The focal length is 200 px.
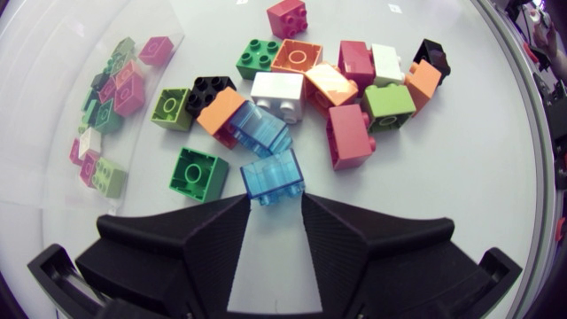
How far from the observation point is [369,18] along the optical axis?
17.1cm

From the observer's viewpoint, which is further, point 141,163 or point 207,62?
point 207,62

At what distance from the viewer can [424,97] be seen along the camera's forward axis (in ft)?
0.35

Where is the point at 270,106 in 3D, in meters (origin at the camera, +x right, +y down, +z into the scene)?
(-0.003, -0.025, 0.129)

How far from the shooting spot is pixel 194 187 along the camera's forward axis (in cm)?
12.9

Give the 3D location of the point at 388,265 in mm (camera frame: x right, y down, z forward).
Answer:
(27, 28, 35)

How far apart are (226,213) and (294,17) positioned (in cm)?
16.9

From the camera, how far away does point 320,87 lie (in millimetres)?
118

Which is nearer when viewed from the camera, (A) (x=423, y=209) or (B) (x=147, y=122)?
(A) (x=423, y=209)

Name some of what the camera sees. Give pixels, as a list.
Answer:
- container (76, 66)
- clear blue brick (272, 175)

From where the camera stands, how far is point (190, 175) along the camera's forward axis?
131 mm

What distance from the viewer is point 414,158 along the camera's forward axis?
0.12m

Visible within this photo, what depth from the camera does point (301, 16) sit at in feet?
0.51

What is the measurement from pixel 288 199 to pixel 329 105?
69 millimetres

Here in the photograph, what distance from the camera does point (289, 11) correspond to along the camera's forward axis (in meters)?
0.15

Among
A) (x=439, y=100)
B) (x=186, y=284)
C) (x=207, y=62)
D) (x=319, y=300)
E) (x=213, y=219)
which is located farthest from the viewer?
(x=207, y=62)

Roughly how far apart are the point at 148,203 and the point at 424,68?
0.823 ft

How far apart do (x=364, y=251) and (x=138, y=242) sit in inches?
2.09
